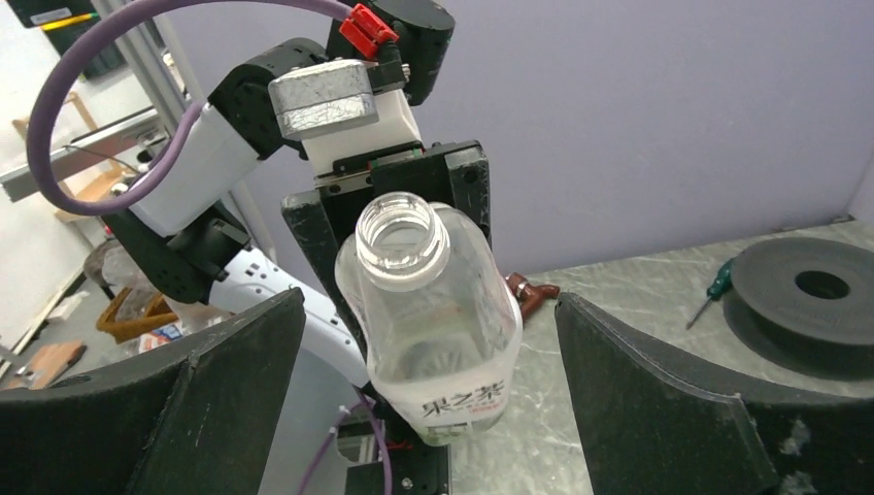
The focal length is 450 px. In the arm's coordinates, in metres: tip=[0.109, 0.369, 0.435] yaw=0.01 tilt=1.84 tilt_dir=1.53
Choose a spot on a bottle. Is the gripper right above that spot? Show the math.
Bottle: at (419, 283)
Going straight down, the gripper lands at: (450, 383)
Offset right in the image ≈ -0.003 m
Offset up in the image ≈ 0.008 m
Image right, in the arm's axes = (cos(yaw), sin(yaw)) = (cos(0.01), sin(0.01)) = (1.000, 0.010)
Image up, in the arm's axes = (-sin(yaw), cos(yaw)) = (-0.010, 1.000)
Move = offset right * image right + offset up * image up = -0.003 * (1.000, 0.010) + 0.008 * (-0.010, 1.000) = (-0.003, 0.008) m
Goal = tip + move = (0.109, 0.369) + (-0.003, 0.008) = (0.106, 0.377) m
Length of the move = sqrt((-0.003)^2 + 0.008^2) = 0.009 m
Lined up (within 0.02 m)? 0.009 < 0.02, so yes
